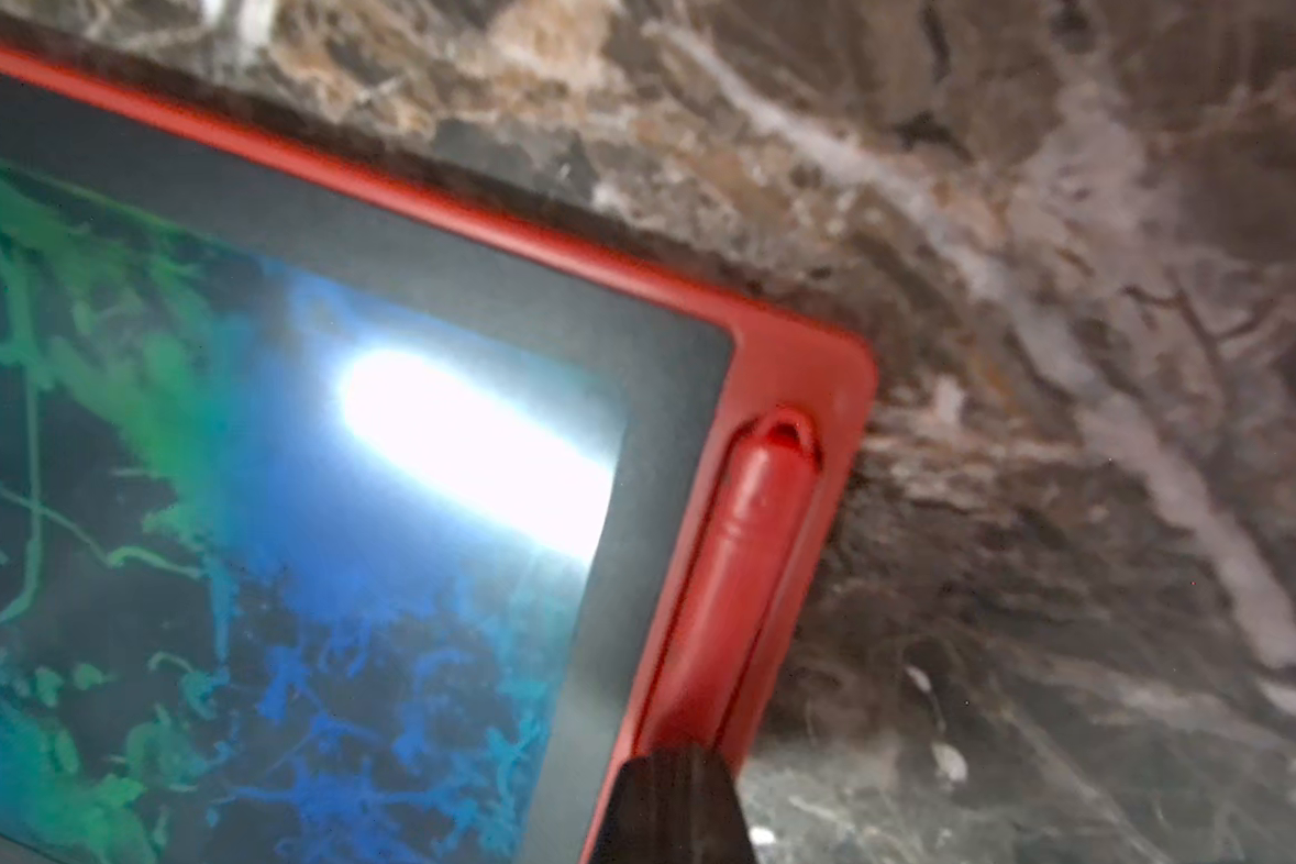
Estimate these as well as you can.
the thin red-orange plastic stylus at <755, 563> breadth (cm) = 1.1
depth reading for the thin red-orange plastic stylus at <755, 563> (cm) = 8.4
